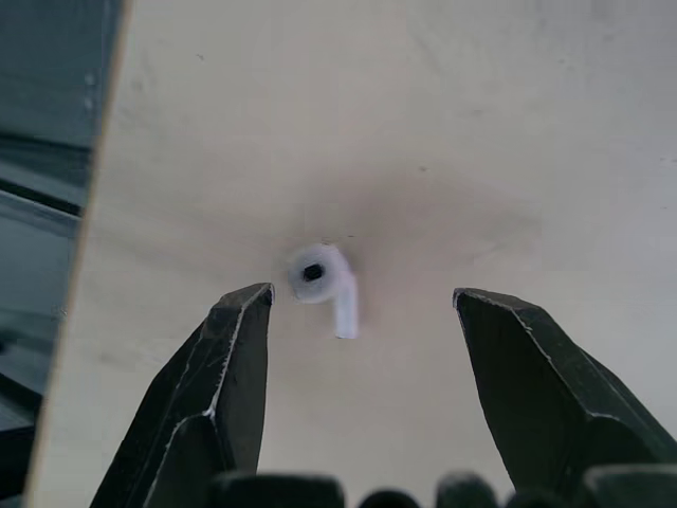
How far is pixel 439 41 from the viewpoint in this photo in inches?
4.73

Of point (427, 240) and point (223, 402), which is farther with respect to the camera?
point (427, 240)

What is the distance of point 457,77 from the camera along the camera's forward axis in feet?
0.401

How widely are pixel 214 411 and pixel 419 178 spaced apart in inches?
3.72

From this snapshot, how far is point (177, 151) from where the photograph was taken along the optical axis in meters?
0.136

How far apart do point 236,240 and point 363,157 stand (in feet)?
0.166

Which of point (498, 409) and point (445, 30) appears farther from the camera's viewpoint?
point (445, 30)

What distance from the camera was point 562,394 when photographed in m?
0.064

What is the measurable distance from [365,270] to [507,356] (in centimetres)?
6.3

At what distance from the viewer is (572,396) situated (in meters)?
0.062

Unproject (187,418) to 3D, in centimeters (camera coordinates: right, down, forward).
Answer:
(-2.2, 2.3, 5.9)

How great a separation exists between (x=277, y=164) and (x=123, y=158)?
54mm

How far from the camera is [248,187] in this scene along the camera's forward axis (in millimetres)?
136

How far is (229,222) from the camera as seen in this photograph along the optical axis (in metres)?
0.139

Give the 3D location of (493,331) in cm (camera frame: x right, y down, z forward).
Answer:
(3.1, 1.5, 8.5)

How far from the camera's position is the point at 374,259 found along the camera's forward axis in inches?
5.30

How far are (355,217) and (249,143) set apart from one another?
0.042m

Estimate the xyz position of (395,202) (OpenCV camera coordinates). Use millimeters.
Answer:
(17, -17, 132)

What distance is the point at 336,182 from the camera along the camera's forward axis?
13.2cm

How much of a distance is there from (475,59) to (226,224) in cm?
9.3

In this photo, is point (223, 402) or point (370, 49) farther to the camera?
point (370, 49)
